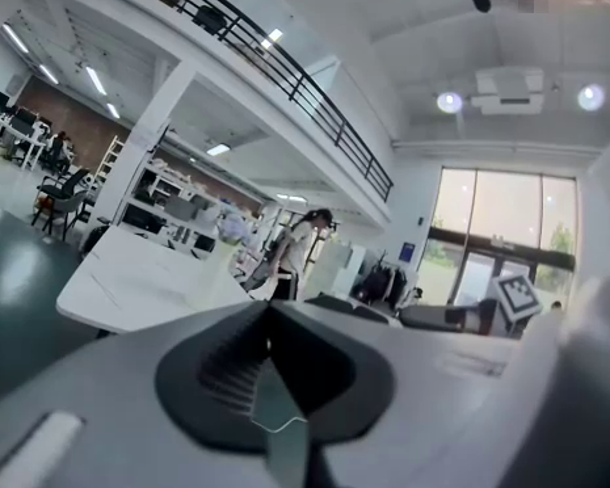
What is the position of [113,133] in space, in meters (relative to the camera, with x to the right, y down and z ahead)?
(-5.554, -3.085, 3.504)

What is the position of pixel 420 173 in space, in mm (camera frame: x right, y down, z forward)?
(3312, -1827, 5124)

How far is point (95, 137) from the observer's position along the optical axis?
3.16 m

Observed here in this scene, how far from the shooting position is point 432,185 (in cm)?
488.9

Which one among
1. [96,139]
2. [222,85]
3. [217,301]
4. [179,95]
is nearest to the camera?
[217,301]

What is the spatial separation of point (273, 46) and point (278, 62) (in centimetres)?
27.3

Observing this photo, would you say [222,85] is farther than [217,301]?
Yes

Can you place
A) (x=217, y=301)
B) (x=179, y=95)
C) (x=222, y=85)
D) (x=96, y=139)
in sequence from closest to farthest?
(x=217, y=301)
(x=179, y=95)
(x=222, y=85)
(x=96, y=139)

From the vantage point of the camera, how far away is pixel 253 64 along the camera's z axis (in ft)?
6.60

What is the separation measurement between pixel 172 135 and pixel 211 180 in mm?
4936

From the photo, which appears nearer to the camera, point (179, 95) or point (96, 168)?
point (179, 95)

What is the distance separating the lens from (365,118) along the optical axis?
13.768 feet

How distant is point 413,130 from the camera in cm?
523.8

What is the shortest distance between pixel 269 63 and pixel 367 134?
120.31 inches

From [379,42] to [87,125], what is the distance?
26.886 ft

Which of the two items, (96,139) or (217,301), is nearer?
(217,301)

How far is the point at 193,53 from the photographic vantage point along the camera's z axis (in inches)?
51.38

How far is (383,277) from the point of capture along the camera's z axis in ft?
15.13

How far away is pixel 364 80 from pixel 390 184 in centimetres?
284.4

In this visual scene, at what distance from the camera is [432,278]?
4.60 m

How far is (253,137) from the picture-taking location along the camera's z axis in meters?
3.04

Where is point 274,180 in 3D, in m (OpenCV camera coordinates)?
(-0.836, -1.821, 5.416)

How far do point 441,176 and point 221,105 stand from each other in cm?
567.7
